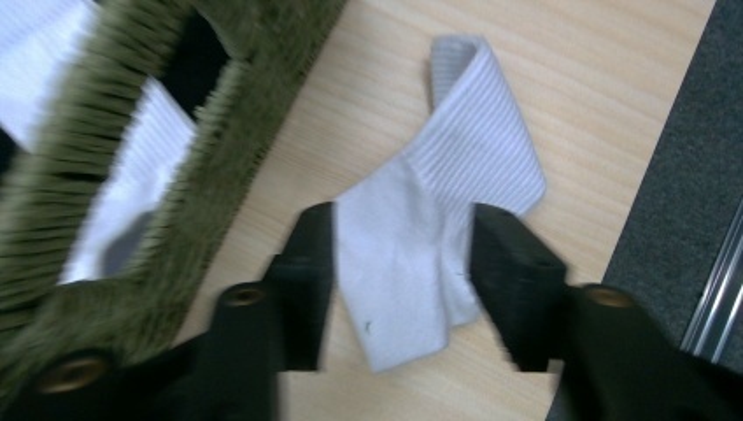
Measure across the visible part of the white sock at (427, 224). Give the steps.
Actual span ≈ 13.4 cm
Endpoints: (358, 335), (509, 93)
Span in the image = sqrt((509 - 358)^2 + (335 - 93)^2) = 285 px
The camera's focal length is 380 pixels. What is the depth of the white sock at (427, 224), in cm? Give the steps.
Depth = focal length * actual span / span in the image = 380 * 13.4 / 285 = 17.9 cm
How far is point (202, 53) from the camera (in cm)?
18.9
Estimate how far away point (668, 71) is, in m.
0.200
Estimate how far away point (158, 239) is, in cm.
12.5
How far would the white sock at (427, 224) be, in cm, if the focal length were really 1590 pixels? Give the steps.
Depth = focal length * actual span / span in the image = 1590 * 13.4 / 285 = 74.8 cm
